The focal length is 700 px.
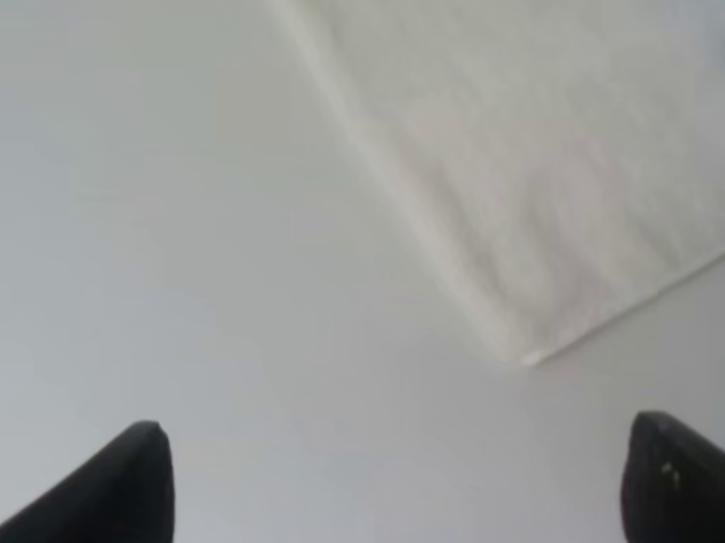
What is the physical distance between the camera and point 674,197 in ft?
1.150

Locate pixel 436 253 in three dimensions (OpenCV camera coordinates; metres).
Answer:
(0.037, -0.009, 0.345)

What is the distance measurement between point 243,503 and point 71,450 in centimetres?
8.7

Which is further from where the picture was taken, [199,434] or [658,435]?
[199,434]

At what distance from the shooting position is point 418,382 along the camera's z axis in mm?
337

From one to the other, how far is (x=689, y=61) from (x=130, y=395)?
32.0 cm

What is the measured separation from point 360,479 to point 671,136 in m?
0.227

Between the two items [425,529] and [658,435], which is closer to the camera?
[658,435]

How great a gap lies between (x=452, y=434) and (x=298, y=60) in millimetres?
213

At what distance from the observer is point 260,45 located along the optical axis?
0.385 meters

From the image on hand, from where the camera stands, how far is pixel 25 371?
0.347m

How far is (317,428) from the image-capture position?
334 mm

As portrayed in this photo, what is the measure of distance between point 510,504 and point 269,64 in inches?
10.08

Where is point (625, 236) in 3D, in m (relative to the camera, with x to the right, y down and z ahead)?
(0.131, -0.018, 0.350)

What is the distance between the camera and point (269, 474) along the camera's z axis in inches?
12.98

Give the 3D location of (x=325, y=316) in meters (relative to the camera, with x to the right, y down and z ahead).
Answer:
(-0.019, 0.023, 0.346)

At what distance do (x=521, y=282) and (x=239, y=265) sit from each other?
142 mm

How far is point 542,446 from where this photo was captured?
32.7cm

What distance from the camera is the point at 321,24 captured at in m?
0.377

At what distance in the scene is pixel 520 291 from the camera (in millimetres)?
345
